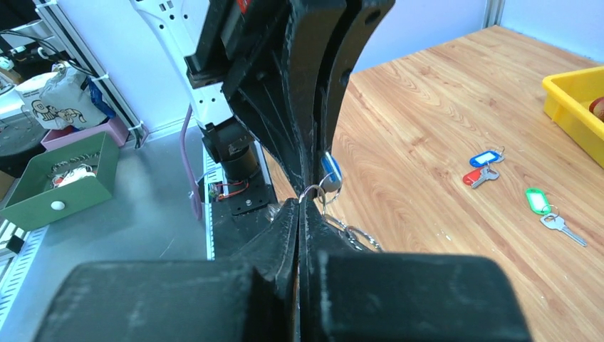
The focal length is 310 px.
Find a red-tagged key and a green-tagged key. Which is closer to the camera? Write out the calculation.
Red-tagged key: at (472, 176), depth ≈ 48.1 cm
Green-tagged key: at (535, 195), depth ≈ 43.1 cm
Comparison: 43.1 < 48.1
Answer: green-tagged key
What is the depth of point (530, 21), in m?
0.751
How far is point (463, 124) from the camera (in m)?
0.575
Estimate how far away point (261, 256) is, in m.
0.079
